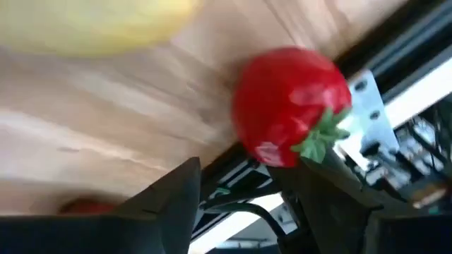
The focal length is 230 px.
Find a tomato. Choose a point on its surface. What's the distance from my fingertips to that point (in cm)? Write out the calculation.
Where the fingertips would meet: pixel (252, 167), depth ≈ 10.9 cm
Tomato: pixel (292, 98), depth ≈ 11.2 cm
Ahead = object depth − fingertip depth = 11.2 − 10.9 = 0.3 cm
Right of the fingertips ≈ 2.0 cm
Down from the fingertips ≈ -3.3 cm
Distance = √(ahead² + right² + down²) = √(0.3² + 2.0² + (-3.3)²) = 3.9 cm
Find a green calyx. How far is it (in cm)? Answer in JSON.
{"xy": [325, 133], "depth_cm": 12.1}
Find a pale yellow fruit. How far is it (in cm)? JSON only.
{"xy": [69, 27], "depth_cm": 10.3}
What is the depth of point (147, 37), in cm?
11.7
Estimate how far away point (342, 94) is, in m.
0.117
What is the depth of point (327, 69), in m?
0.118
